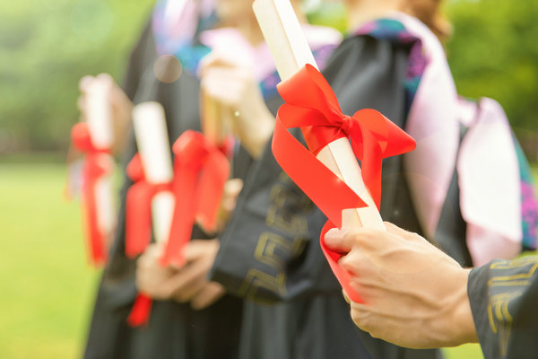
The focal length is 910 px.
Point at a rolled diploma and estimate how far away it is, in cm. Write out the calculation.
Location: (104, 144)
Endpoints: (97, 79), (108, 239)
Size in the image = √((108 − 97)² + (239 − 79)²) = 160 px
Physical size ≈ 21.5 cm
Distance = focal length × physical size / size in the image = 910 × 21.5 / 160 = 122.3 cm
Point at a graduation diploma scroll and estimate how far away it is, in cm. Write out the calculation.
Location: (149, 192)
Endpoints: (138, 325), (154, 102)
Size in the image = √((154 − 138)² + (325 − 102)²) = 224 px
Physical size ≈ 25.7 cm
Distance = focal length × physical size / size in the image = 910 × 25.7 / 224 = 104.4 cm
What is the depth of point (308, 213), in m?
0.84
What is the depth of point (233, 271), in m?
0.86
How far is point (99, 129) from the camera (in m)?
1.21
